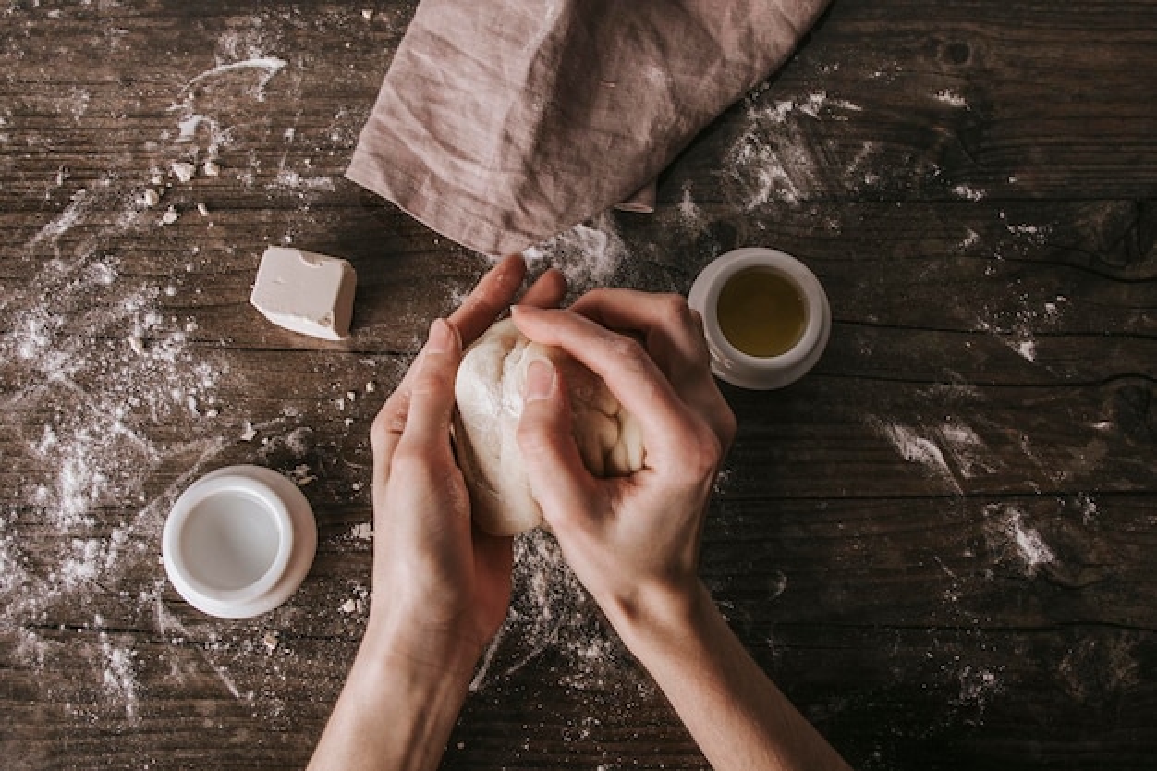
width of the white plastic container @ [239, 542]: 7.5 centimeters
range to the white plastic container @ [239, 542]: 62.5 centimeters
